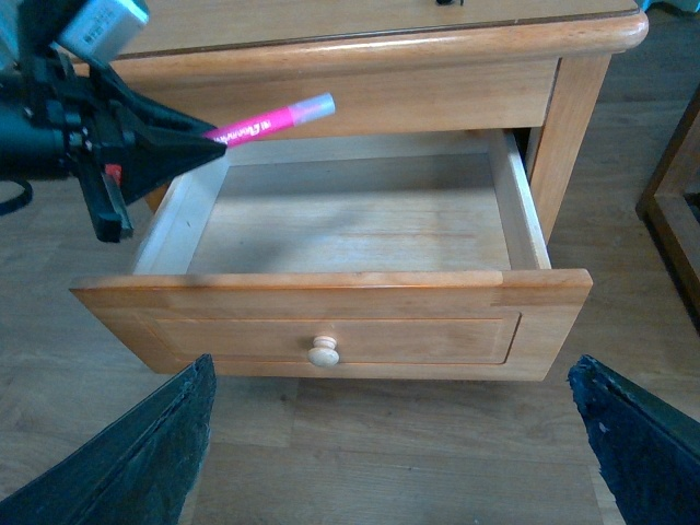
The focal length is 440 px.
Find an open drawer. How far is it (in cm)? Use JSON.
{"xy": [328, 306], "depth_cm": 31.5}
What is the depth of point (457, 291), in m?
0.29
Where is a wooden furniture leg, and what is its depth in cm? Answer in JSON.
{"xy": [667, 208], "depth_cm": 74.2}
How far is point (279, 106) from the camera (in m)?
0.38
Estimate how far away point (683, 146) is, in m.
0.68
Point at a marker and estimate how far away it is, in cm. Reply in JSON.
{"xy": [273, 119], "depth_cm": 28.9}
